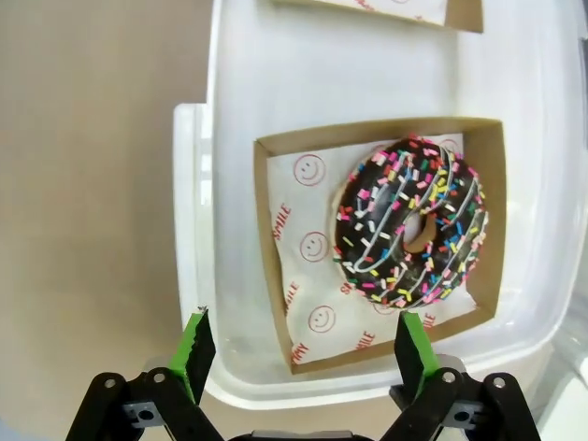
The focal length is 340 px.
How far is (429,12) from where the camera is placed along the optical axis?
16.9 centimetres

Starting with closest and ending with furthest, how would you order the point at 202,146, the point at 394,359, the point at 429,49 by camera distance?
the point at 202,146, the point at 429,49, the point at 394,359

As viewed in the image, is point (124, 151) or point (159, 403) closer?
point (159, 403)

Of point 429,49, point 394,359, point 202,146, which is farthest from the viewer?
point 394,359

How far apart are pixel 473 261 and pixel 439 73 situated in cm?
11.6

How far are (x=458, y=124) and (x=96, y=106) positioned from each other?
0.676 feet

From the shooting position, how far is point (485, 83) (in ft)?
0.621

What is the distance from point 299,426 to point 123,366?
0.141 meters

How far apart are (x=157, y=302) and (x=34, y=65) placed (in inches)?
6.85

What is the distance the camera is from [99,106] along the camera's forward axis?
166 millimetres

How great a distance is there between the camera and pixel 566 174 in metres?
0.215

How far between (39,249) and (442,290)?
0.250 m

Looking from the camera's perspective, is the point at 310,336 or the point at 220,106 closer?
the point at 220,106

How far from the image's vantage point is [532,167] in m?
0.208

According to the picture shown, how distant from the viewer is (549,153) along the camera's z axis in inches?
8.26

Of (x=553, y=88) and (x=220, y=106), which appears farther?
(x=553, y=88)

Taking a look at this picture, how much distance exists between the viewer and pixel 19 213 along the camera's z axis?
16.9cm

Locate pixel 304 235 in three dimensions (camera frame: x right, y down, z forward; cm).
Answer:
(0.6, 0.9, 19.0)

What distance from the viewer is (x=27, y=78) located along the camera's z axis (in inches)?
6.01

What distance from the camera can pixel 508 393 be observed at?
0.268ft

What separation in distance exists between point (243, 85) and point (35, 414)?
12.55 inches

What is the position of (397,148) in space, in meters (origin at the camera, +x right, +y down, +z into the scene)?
(0.052, -0.036, 0.161)

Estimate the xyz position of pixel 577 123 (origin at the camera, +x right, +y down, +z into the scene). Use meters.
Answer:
(0.238, -0.083, 0.204)
